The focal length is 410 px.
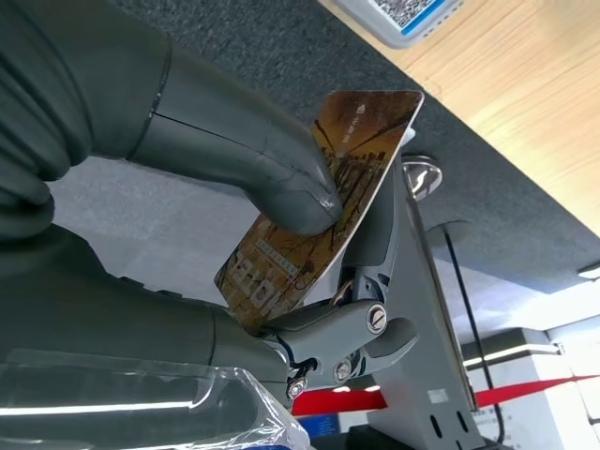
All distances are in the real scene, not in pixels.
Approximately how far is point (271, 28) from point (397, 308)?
797 mm

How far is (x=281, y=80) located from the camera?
1.196 metres

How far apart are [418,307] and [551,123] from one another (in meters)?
0.879

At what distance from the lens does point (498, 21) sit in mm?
206

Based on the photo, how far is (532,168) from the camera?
331 mm

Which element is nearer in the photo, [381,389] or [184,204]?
[381,389]

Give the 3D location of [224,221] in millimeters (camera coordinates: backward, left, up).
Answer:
(-1907, 344, 15)

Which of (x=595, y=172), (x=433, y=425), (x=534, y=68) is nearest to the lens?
(x=534, y=68)

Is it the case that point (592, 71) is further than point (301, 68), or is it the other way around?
point (301, 68)

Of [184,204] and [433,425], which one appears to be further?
[184,204]

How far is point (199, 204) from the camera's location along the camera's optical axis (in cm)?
176.4

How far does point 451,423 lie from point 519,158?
84.4 centimetres

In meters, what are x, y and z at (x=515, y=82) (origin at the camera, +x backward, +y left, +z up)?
(-0.244, -0.136, 0.090)

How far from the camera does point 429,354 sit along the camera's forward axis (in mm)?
1023

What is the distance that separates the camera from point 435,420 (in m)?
0.922

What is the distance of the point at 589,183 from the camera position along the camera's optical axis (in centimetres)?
36.3

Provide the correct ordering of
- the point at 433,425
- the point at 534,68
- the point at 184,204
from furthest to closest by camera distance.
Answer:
the point at 184,204, the point at 433,425, the point at 534,68

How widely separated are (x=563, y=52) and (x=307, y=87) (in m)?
1.058

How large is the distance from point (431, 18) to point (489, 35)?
0.224 feet

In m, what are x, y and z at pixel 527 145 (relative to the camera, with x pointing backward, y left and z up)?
(-0.303, -0.179, 0.062)

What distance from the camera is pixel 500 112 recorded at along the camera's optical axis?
10.54 inches

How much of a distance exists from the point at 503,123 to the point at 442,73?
78 mm

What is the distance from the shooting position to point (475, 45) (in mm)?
218
